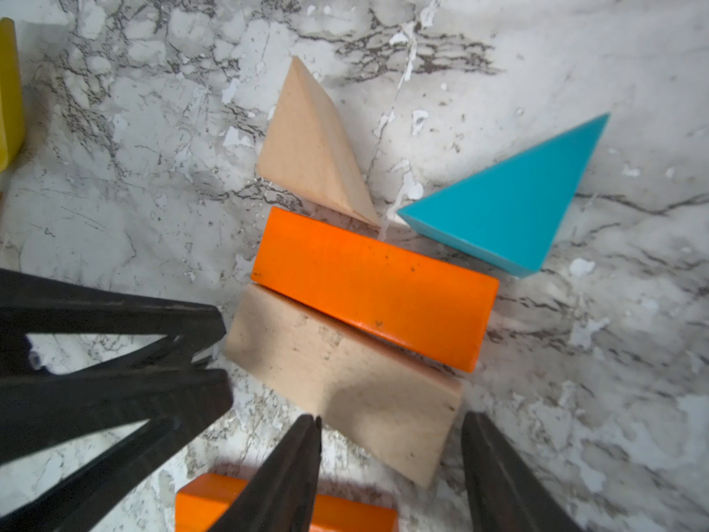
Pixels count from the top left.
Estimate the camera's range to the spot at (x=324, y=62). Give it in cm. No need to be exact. 13 cm
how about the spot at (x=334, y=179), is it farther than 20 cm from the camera no
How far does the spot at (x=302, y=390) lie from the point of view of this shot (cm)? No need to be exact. 10 cm
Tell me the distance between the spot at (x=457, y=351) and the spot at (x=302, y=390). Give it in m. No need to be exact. 0.05 m
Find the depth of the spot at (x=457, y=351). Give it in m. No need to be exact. 0.08 m
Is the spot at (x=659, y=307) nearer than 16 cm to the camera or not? yes
